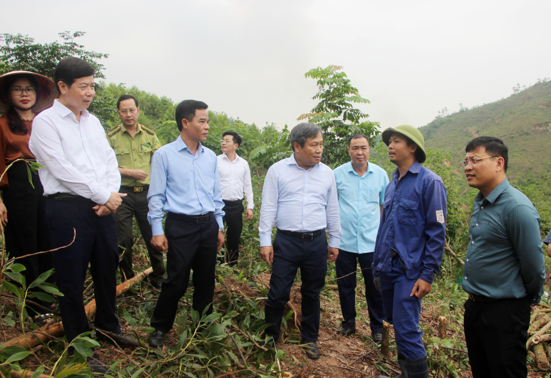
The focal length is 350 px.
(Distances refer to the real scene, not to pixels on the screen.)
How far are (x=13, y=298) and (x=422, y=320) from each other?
14.1ft

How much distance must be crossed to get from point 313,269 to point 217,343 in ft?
3.26

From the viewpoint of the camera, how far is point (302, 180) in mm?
3131

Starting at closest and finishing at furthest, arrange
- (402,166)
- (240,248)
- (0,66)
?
1. (402,166)
2. (240,248)
3. (0,66)

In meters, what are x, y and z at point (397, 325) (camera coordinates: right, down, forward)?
(0.88, 0.98, 2.48)

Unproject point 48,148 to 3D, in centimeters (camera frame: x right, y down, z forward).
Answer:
(-151, -27, 230)

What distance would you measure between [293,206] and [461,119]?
159ft

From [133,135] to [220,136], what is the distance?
15213 millimetres

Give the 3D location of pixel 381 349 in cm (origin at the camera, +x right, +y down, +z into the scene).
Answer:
(98, 148, 321)

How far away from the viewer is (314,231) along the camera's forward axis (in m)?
3.04

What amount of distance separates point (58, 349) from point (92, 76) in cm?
201

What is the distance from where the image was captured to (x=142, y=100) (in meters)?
47.1

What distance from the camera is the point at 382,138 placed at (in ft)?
10.6

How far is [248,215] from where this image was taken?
222 inches

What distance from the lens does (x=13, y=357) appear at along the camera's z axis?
1.68m

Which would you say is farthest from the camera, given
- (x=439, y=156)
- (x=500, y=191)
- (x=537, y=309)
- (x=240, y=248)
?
(x=439, y=156)

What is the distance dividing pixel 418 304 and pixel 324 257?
0.87 meters

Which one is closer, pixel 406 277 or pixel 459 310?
pixel 406 277

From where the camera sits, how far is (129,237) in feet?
12.8

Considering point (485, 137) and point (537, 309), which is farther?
point (537, 309)

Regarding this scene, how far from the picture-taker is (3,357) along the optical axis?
185cm

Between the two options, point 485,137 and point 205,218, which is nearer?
point 485,137

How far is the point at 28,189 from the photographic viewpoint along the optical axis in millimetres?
2844
